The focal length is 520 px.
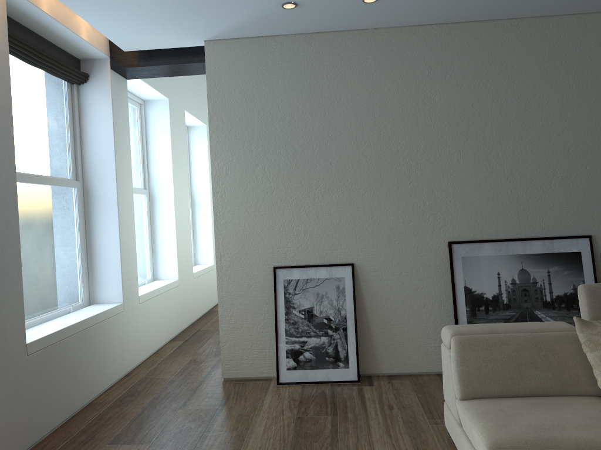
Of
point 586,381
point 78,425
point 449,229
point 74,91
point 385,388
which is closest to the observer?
point 586,381

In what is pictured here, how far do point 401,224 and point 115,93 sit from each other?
2.97 m

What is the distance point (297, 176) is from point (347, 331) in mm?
1404

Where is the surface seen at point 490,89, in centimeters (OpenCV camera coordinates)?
(161, -115, 441)

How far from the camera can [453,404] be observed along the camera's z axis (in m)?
2.97

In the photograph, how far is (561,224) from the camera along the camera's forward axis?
440cm

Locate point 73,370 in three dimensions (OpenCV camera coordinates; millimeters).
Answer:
(-1726, 1110, 3961)

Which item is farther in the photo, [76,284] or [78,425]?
[76,284]

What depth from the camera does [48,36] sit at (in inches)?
168

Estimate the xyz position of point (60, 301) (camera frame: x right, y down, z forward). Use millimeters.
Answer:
(-2053, 654, 4446)

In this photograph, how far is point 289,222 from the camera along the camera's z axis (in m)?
4.54

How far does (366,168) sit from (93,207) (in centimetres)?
260

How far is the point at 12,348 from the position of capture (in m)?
3.23

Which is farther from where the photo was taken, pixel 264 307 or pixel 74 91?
pixel 74 91

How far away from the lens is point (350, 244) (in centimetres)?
452

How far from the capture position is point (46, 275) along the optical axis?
425cm

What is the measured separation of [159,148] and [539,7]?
15.0 ft

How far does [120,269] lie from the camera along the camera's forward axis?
4.94 meters

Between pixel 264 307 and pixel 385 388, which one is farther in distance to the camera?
pixel 264 307

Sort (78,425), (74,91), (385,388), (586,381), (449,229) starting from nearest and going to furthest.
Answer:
1. (586,381)
2. (78,425)
3. (385,388)
4. (449,229)
5. (74,91)

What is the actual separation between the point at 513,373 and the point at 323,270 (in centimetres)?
198

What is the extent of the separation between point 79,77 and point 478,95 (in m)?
3.56

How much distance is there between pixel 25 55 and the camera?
3.98m
